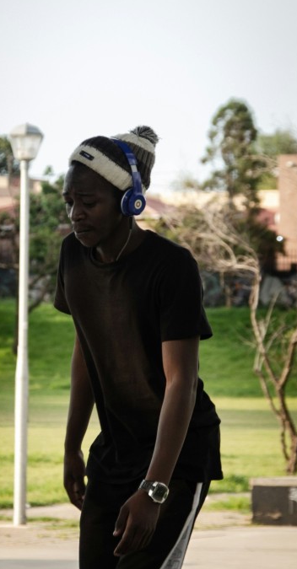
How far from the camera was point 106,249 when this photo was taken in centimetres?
384

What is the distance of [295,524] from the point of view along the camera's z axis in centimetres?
1200

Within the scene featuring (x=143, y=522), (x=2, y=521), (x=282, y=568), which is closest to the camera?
(x=143, y=522)

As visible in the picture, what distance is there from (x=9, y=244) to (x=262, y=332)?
143 feet

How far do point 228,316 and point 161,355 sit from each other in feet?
173

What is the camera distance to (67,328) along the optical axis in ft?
189

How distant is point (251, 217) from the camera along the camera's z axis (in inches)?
2264

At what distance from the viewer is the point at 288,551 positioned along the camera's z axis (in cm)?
1018

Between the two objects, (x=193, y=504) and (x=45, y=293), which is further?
(x=45, y=293)

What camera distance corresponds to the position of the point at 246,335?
53.7m

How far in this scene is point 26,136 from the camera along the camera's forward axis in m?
12.8

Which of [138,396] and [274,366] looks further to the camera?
[274,366]

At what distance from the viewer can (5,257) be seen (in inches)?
2351

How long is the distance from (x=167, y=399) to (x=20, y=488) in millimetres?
9691

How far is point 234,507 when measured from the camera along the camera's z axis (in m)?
14.5

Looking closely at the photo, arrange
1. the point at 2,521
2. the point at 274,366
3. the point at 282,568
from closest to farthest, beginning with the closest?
the point at 282,568 → the point at 2,521 → the point at 274,366

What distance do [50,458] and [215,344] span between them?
32492 millimetres

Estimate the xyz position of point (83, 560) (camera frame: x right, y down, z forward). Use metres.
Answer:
(-0.19, 0.79, 3.92)

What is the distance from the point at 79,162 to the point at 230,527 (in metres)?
8.88

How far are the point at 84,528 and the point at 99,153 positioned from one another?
109 centimetres

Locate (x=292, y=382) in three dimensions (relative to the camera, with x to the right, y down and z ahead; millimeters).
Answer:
(4787, 3256, 45314)

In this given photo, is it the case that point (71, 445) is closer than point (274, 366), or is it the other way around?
point (71, 445)

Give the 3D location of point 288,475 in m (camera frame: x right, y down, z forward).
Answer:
(1.68, 2.29, 16.38)
